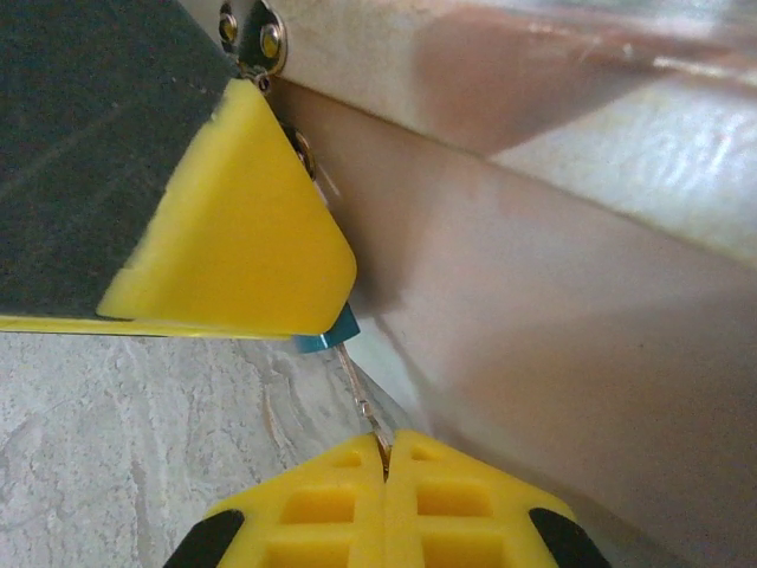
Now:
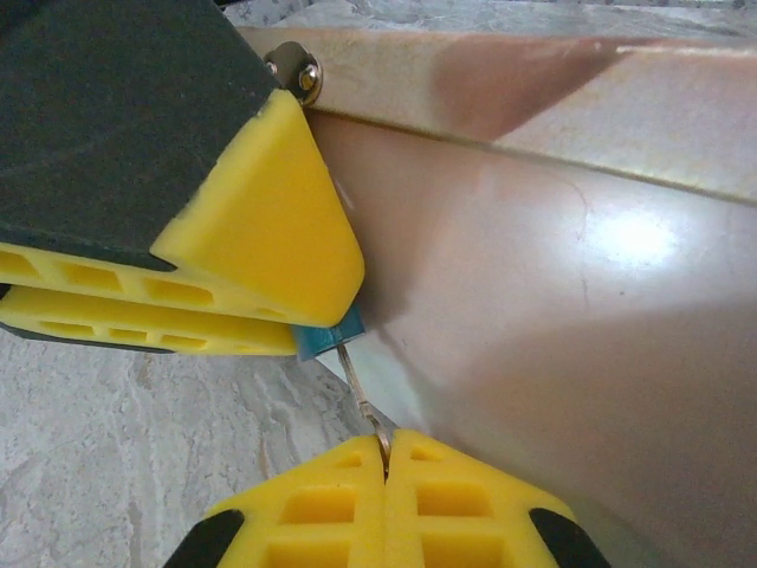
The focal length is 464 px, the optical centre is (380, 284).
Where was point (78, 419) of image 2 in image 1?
[73, 377]
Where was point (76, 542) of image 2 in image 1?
[81, 502]
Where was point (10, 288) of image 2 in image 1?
out of view
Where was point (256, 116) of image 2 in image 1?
moved
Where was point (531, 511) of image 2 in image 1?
on the gripper
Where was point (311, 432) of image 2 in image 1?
[316, 383]
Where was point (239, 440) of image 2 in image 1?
[240, 394]
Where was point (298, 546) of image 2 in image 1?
on the gripper
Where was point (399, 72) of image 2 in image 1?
moved
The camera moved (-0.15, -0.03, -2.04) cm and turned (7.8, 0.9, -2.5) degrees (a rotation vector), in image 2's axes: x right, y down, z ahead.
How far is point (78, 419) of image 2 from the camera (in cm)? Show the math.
In image 1: (73, 377)
Lens distortion: small
Without the rotation = (73, 377) rotated by (-7.8, -0.9, 2.5) degrees = (46, 432)
Disparity in x = 46 - 78 = -32 px
Pixels from centre = 46 - 380 = -334 px
Depth = (focal length * move right - pixels from centre * move ahead) / disparity = (464 * (-0.15) - (-334) * (-2.04)) / (-32) = (-69.6 - 681.36) / (-32) = -750.96 / (-32) = 23.5 cm
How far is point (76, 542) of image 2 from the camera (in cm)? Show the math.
In image 1: (81, 502)
Lens distortion: small
Without the rotation = (81, 502) rotated by (-7.8, -0.9, 2.5) degrees = (35, 573)
Disparity in x = 35 - 76 = -41 px
Pixels from centre = 35 - 380 = -345 px
Depth = (focal length * move right - pixels from centre * move ahead) / disparity = (464 * (-0.15) - (-345) * (-2.04)) / (-41) = (-69.6 - 703.8) / (-41) = -773.4 / (-41) = 18.9 cm
